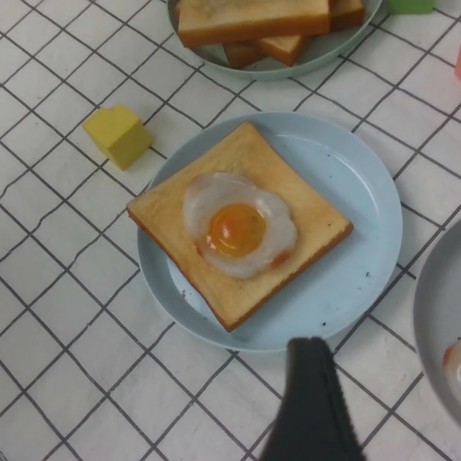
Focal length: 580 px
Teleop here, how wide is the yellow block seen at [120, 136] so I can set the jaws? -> The true width of the yellow block seen at [120, 136] is 50 millimetres.
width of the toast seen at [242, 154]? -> From the image, the width of the toast seen at [242, 154] is estimated at 112 millimetres.
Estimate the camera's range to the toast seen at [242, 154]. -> The depth of the toast seen at [242, 154] is 438 millimetres.
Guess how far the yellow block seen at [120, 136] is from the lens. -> Judging by eye, the yellow block seen at [120, 136] is 459 millimetres from the camera.
